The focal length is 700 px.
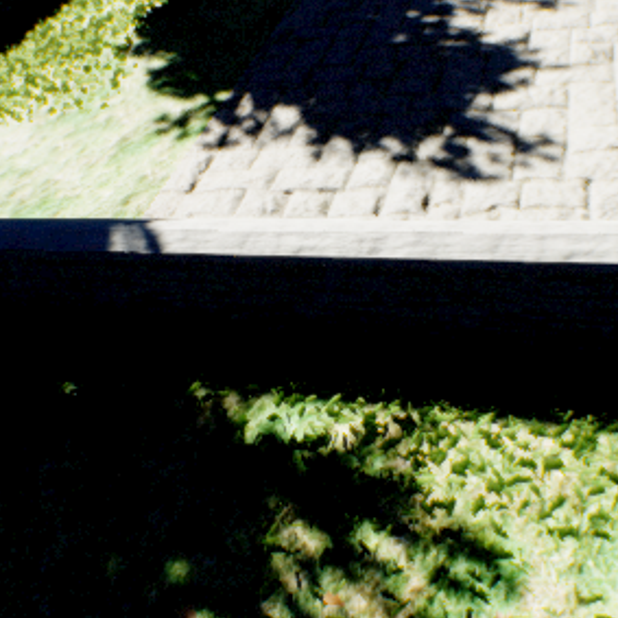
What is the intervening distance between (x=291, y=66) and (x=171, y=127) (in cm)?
160

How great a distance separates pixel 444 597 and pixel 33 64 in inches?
371

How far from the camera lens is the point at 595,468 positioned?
3.63m

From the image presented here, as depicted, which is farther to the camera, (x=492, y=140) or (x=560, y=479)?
(x=492, y=140)

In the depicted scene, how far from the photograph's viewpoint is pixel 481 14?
792 centimetres

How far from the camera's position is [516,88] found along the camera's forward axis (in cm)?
659

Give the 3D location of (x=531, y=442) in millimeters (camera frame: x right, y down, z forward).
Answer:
(1216, 724, 3881)

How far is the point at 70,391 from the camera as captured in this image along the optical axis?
4.88 metres

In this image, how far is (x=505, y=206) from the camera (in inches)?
211

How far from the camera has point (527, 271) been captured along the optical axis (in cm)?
387

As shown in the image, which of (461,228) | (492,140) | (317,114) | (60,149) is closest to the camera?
(461,228)

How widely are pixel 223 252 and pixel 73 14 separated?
8.80m

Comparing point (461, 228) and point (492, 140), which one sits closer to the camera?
point (461, 228)

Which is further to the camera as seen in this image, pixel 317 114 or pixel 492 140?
pixel 317 114

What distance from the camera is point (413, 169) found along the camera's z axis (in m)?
5.99

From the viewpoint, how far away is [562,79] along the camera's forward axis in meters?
6.52

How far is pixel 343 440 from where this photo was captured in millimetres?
4079

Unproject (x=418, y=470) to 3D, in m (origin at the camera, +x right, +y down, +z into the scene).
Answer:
(0.59, 0.88, 3.86)

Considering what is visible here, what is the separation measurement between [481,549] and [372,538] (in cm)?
57

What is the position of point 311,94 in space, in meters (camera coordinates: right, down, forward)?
(0.02, -2.29, 7.40)

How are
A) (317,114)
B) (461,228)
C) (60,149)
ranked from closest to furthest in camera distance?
1. (461,228)
2. (317,114)
3. (60,149)

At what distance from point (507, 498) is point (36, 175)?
6.00 metres

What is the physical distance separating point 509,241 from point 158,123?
5.07m
